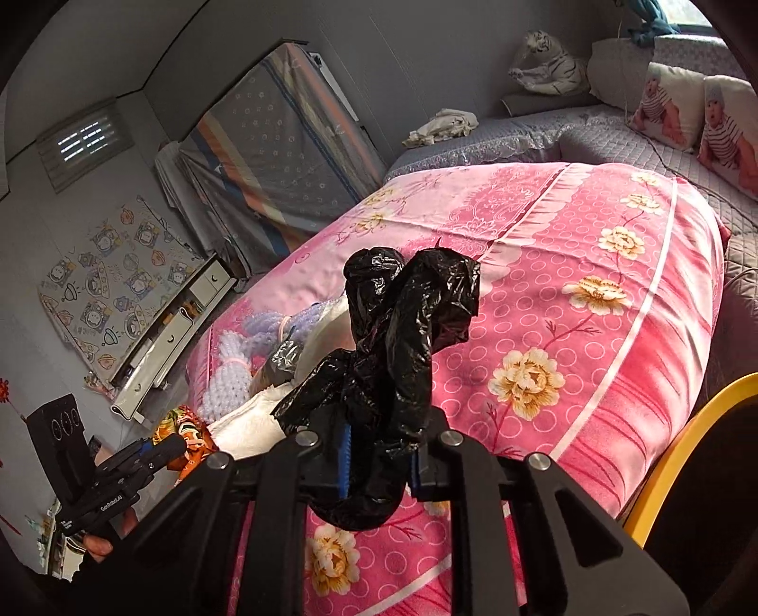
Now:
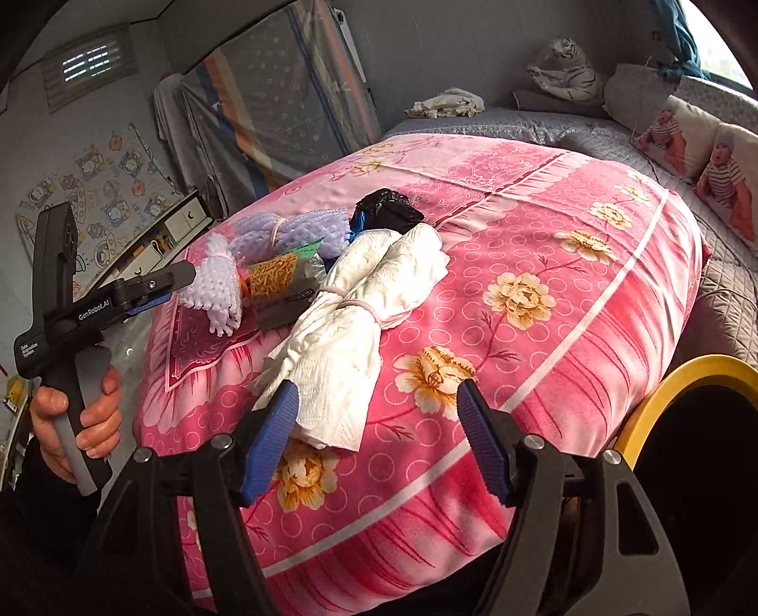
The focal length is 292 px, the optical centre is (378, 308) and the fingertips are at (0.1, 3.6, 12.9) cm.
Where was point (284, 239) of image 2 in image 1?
[290, 339]
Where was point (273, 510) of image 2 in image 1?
[309, 594]
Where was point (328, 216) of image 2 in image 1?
[328, 312]
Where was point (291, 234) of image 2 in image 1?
[296, 334]
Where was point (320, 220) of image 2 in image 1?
[321, 318]
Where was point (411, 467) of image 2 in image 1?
[421, 563]
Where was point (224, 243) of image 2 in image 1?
[236, 344]
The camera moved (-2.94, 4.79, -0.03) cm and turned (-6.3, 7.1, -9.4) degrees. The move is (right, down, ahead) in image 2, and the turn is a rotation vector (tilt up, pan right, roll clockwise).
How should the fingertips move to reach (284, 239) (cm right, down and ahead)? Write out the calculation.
In image 1: (290, 339)
Lens distortion: too large to triangulate
Depth by eye ≈ 25.4 cm
Right of the camera ≈ -8.7 cm
Down from the camera ≈ -6.4 cm
From the fingertips = (right, down, depth) - fingertips = (-8.7, -6.4, 25.4) - (0.1, 3.6, 12.9) = (-8.8, -10.0, 12.5) cm
Between the fingers? no
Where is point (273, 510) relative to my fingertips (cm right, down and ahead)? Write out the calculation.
In image 1: (309, 594)
Lens distortion: too large to triangulate
Depth by eye ≈ 12.4 cm
Right of the camera ≈ -5.8 cm
Down from the camera ≈ 11.1 cm
From the fingertips = (right, down, depth) - fingertips = (-5.8, 11.1, 12.4) - (0.1, 3.6, 12.9) = (-5.9, 7.5, -0.5) cm
Between the fingers? no
